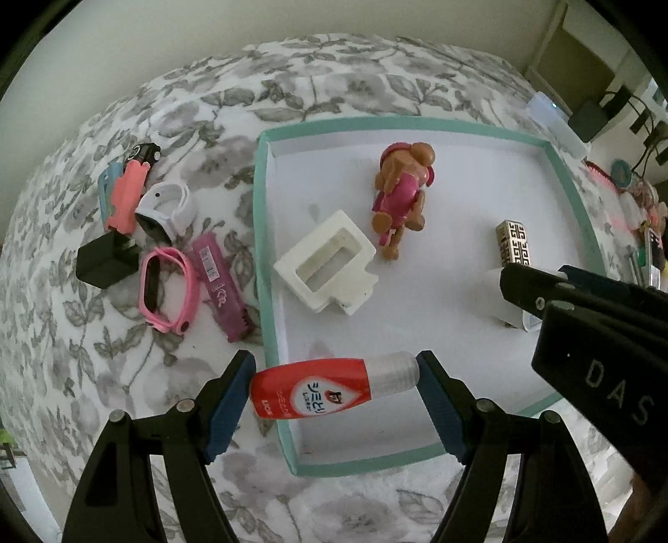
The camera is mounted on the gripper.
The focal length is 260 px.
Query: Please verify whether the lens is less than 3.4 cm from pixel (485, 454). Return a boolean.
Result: false
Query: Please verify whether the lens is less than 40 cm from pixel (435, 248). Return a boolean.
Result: true
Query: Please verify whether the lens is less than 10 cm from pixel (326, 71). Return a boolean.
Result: false
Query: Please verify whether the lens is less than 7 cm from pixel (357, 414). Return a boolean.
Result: false
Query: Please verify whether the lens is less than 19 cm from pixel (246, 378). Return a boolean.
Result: true
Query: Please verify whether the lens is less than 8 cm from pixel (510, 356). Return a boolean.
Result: false
